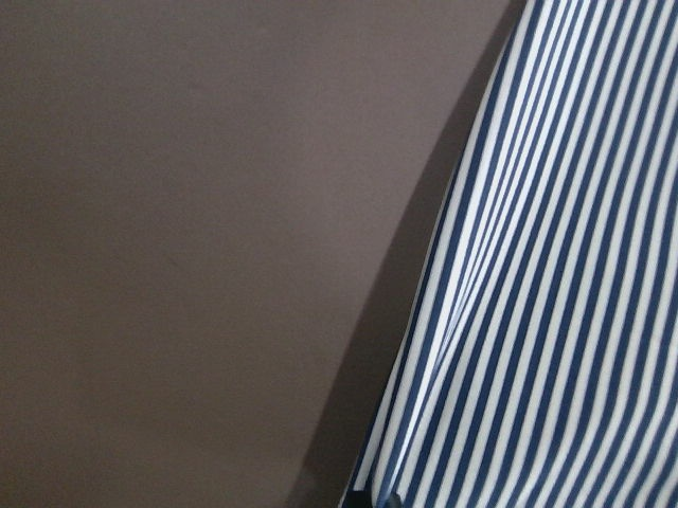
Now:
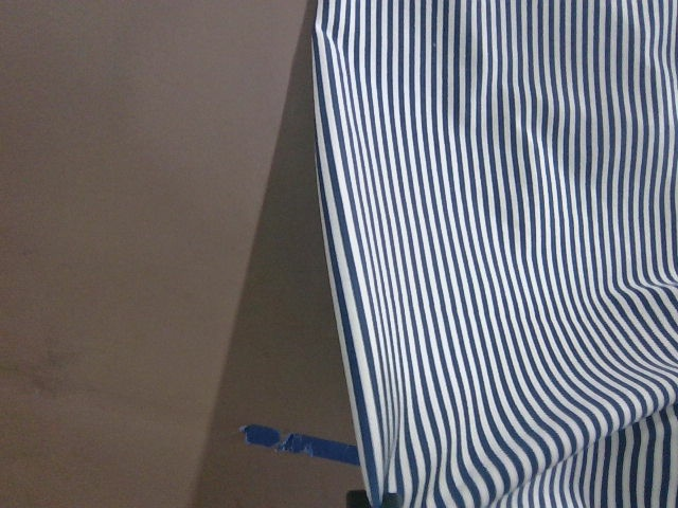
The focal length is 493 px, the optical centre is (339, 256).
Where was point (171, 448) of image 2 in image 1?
out of view
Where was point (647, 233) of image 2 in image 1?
out of view
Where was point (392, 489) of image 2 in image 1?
moved
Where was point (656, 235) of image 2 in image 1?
out of view
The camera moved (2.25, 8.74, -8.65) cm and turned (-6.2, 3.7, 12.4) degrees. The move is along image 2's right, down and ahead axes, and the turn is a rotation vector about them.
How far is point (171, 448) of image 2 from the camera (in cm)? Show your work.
Match in image 1: out of view, so can't triangulate
Depth ~ 25.5 cm
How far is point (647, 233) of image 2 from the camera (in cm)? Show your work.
Match in image 1: out of view, so can't triangulate
Depth ~ 31.5 cm
